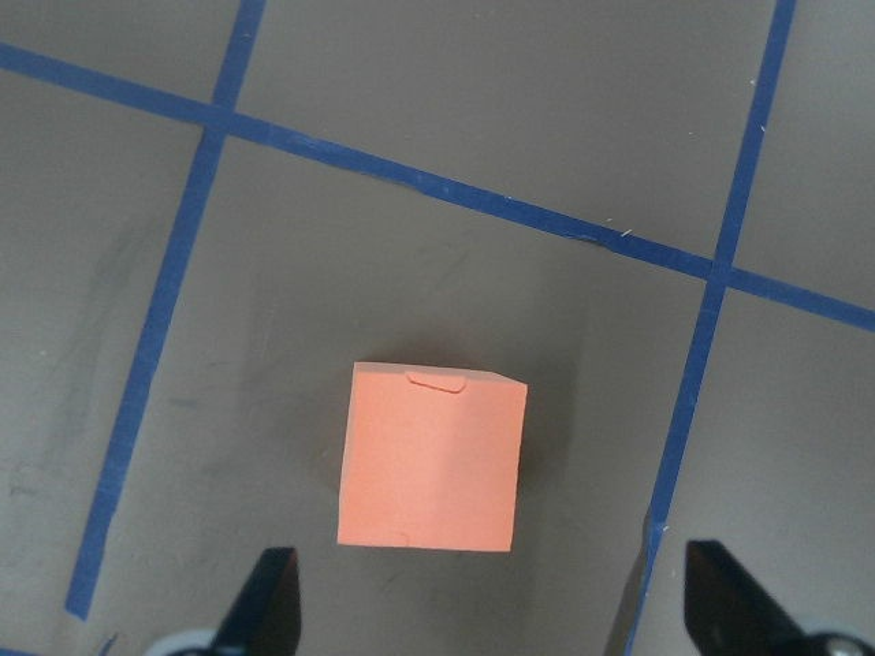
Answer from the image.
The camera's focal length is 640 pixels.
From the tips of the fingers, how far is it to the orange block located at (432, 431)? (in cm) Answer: 7
